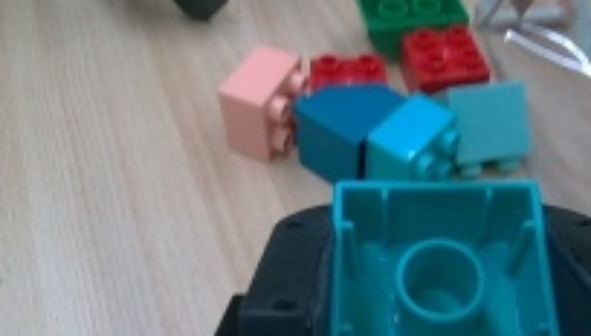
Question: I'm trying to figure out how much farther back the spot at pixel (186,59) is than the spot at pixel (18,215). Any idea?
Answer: Roughly 5.9 centimeters.

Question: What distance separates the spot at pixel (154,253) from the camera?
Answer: I'd estimate 23.3 centimeters.

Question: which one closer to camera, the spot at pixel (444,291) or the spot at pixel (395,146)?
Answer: Going with the spot at pixel (444,291).

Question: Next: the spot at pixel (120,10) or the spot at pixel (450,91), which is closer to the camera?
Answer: Pretty sure it's the spot at pixel (450,91).

